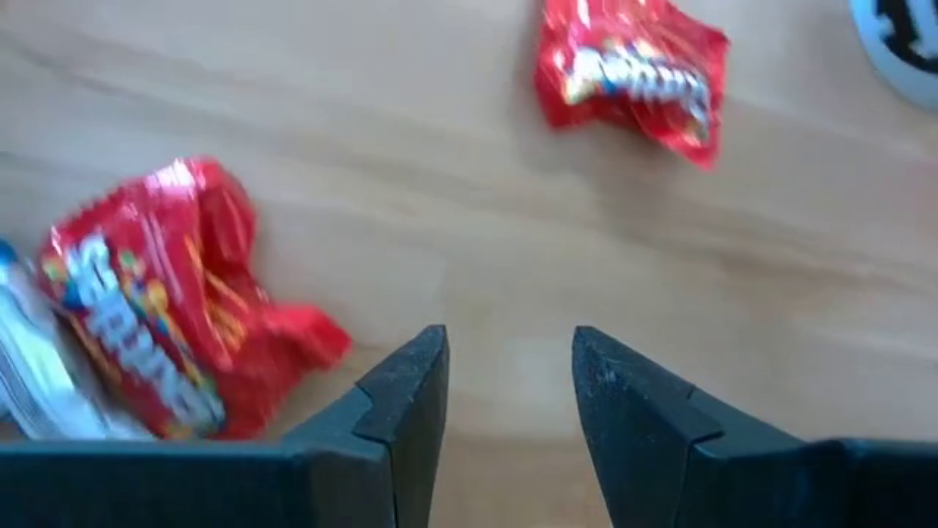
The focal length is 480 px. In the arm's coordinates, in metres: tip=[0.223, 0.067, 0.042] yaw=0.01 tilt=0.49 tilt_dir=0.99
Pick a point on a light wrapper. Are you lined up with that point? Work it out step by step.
Light wrapper: at (27, 367)
Spot straight below the gripper: (454, 331)
Offset right in the picture ≈ -0.114 m
Offset up in the picture ≈ -0.005 m
Picture right, in the arm's axes = (cos(yaw), sin(yaw)) = (cos(0.01), sin(0.01)) = (1.000, 0.010)
Picture up, in the arm's axes = (-sin(yaw), cos(yaw)) = (-0.010, 1.000)
Move = offset right * picture right + offset up * picture up = -0.114 * (1.000, 0.010) + (-0.005) * (-0.010, 1.000) = (-0.114, -0.006) m
Target = tip + move = (0.223, 0.067) + (-0.114, -0.006) = (0.109, 0.061) m
Length of the move = sqrt((-0.114)^2 + (-0.006)^2) = 0.114 m
Lined up (within 0.02 m)? 0.114 >= 0.02, so no
